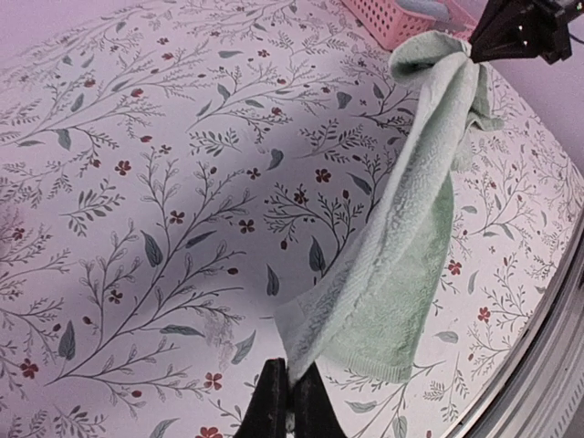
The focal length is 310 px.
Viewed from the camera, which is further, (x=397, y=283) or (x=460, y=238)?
(x=460, y=238)

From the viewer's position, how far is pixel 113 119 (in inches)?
11.46

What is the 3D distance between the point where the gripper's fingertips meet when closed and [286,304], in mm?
150

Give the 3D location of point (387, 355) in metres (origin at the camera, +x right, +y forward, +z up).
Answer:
(0.085, 0.241, -0.121)

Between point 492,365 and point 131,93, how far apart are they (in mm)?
496

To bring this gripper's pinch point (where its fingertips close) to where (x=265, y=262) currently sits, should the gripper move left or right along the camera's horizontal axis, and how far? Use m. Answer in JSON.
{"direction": "left", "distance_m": 0.020}

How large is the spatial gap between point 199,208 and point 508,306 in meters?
0.346

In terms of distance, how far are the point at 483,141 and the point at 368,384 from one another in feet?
1.214

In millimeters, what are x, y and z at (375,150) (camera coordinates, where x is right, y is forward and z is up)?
(97, 334, 72)

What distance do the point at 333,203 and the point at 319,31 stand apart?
0.304 metres

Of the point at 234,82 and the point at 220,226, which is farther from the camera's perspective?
the point at 234,82

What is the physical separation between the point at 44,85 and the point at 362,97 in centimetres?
42.2

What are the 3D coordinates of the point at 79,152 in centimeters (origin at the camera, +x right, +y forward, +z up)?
(-21.6, 26.7, 6.4)

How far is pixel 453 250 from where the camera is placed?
299mm

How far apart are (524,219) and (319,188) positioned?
298 millimetres

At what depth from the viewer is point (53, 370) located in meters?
0.181

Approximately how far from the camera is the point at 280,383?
3.06 inches

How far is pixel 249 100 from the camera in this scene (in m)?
0.332

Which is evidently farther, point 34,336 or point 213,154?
point 213,154

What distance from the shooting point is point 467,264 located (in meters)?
0.295

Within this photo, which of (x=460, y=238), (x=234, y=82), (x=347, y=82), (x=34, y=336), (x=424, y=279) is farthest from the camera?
(x=347, y=82)

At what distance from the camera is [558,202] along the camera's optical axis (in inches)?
15.03

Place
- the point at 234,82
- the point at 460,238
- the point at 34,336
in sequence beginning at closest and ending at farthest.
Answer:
the point at 34,336, the point at 460,238, the point at 234,82

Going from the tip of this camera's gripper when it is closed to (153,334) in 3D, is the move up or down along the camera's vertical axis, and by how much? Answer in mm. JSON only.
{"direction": "down", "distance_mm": 42}

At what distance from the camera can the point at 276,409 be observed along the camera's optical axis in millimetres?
66

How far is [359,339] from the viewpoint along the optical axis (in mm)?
243

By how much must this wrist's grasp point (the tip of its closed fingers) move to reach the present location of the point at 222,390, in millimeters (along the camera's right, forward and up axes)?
(-51, 114, -81)
